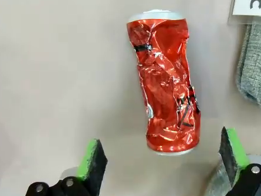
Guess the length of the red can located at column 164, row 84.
about 122 millimeters
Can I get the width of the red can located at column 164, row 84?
about 43 millimeters
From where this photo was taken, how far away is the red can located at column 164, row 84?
about 178 millimeters
